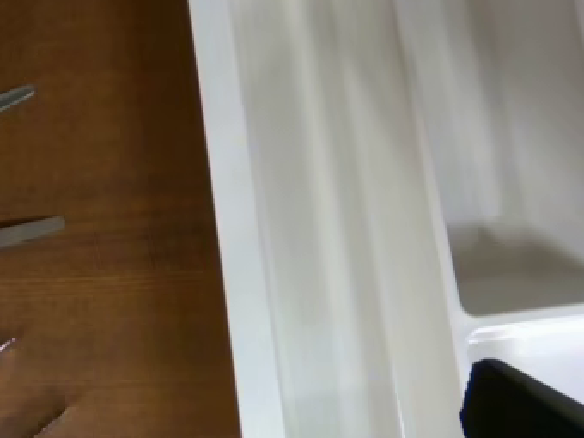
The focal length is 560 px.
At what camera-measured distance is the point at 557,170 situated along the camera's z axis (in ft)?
0.924

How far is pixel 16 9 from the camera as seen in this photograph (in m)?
0.271

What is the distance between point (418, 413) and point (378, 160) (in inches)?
4.74

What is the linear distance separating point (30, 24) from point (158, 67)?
0.237 ft

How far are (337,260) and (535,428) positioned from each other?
0.203 metres

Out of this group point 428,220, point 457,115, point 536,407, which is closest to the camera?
point 536,407

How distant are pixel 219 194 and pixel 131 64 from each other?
10.0cm

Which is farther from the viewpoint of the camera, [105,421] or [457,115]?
[457,115]

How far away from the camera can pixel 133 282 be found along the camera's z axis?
26.7cm

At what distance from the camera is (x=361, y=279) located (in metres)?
0.287

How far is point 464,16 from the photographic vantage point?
0.307 meters

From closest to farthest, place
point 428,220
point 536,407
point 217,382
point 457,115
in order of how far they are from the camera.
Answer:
point 536,407, point 428,220, point 217,382, point 457,115

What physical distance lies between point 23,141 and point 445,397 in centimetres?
23.1

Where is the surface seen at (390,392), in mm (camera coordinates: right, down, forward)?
(46, 84, 283)

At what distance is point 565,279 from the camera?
28.1cm

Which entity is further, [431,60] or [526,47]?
[431,60]

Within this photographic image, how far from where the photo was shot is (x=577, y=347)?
297 millimetres

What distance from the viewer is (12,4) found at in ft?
0.888

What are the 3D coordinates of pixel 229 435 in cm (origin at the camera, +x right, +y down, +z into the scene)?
(-3.1, 10.3, 26.8)

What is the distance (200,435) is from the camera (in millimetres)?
265

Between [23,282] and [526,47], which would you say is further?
[526,47]

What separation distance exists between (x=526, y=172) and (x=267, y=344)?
16.2cm

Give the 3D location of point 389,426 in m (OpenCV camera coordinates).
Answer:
(0.045, 0.100, 0.282)
